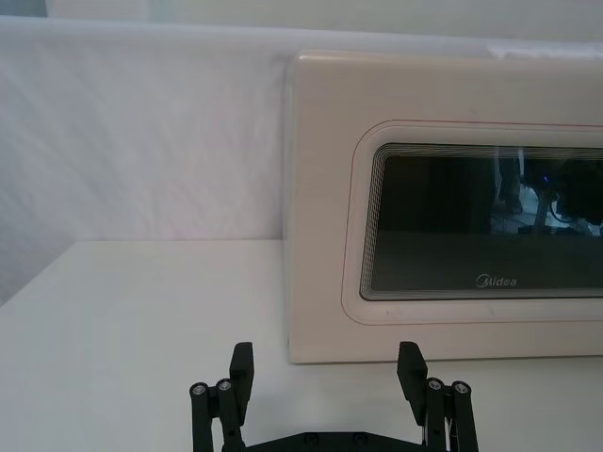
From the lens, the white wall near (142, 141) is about 50.6 centimetres away.
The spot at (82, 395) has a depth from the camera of 30.3 centimetres.
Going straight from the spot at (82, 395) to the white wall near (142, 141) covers 32.7 centimetres.
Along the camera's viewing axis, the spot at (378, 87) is 22.9 centimetres out.
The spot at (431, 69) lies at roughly 22.7 centimetres from the camera.
